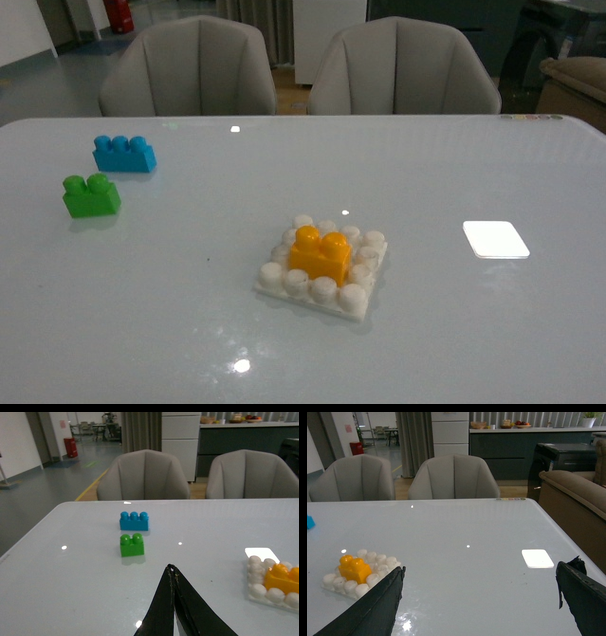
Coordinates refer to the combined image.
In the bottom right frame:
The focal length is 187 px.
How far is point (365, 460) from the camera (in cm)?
103.3
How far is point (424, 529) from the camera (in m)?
0.66
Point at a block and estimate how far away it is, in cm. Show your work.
Position in the image: (353, 568)
Edges: (351, 579), (358, 557)
Apparent span = sqrt((358 - 351)^2 + (579 - 557)^2) = 23 px
Physical span: about 4.9 cm
Depth = focal length * physical span / apparent span = 187 * 4.9 / 23 = 39.8 cm
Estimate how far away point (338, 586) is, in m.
0.40
